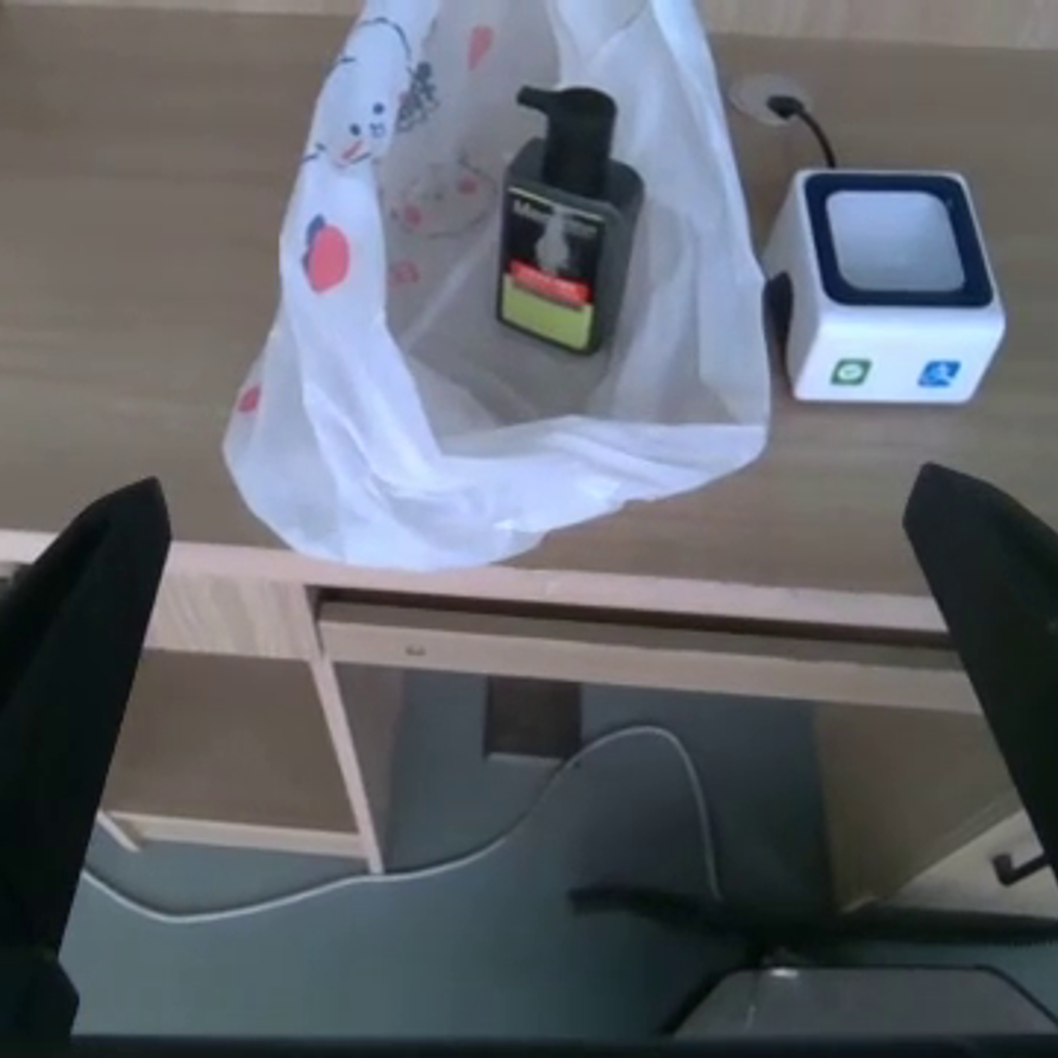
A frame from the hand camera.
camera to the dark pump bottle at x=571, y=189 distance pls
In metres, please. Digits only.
0.459
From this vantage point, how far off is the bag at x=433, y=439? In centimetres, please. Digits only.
36.0
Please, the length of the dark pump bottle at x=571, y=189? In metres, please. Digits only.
0.130
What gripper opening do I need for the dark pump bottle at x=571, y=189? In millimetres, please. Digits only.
63
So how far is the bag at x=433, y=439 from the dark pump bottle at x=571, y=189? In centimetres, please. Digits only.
17.5
